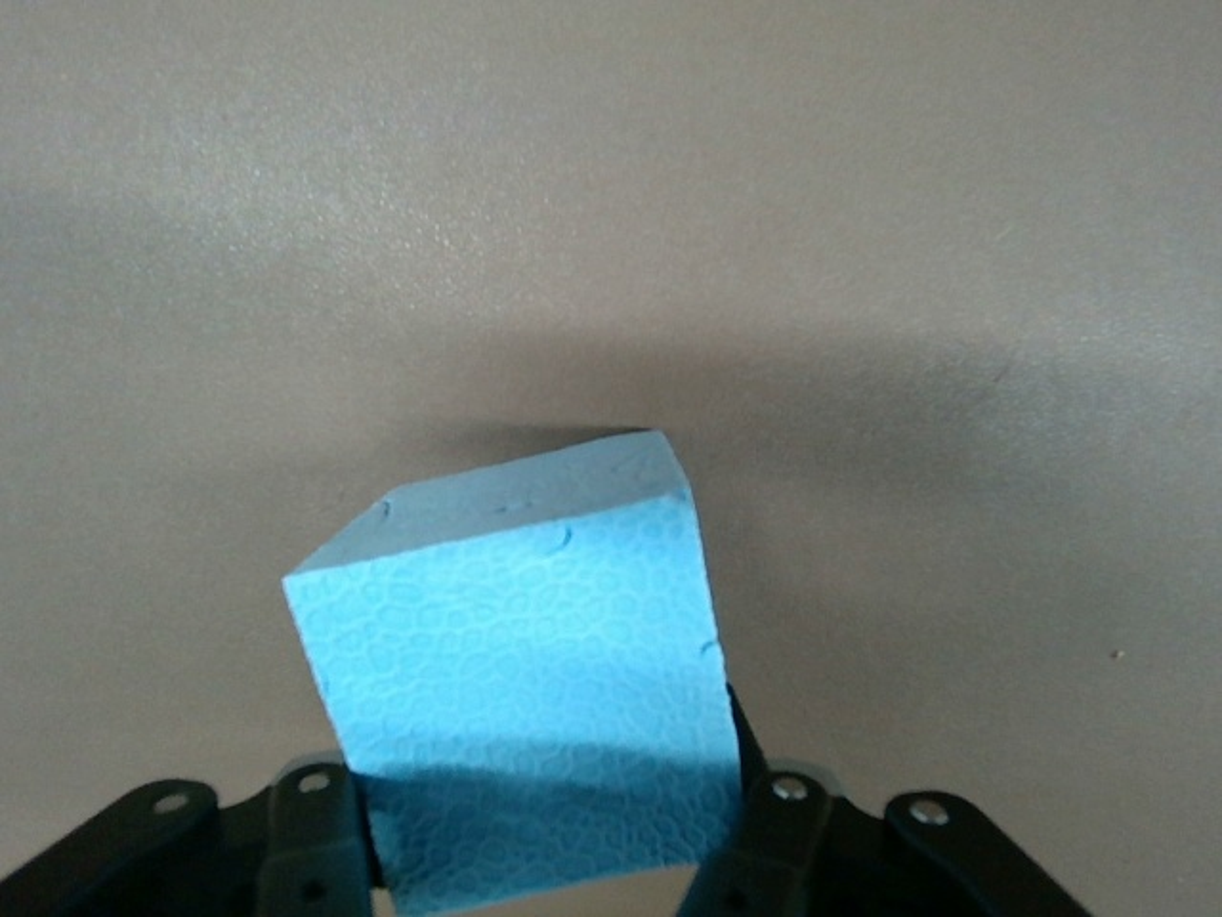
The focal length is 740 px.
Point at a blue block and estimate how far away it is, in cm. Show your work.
Location: (506, 625)
Endpoints: (334, 726), (717, 634)
Size in pixels = √((717 - 334)² + (726 - 634)²) = 394 px
Real size ≈ 6.1 cm
Depth = focal length × real size / size in pixels = 740 × 6.1 / 394 = 11.5 cm
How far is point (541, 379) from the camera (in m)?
0.160
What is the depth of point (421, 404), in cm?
16.0
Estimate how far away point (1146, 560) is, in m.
0.171
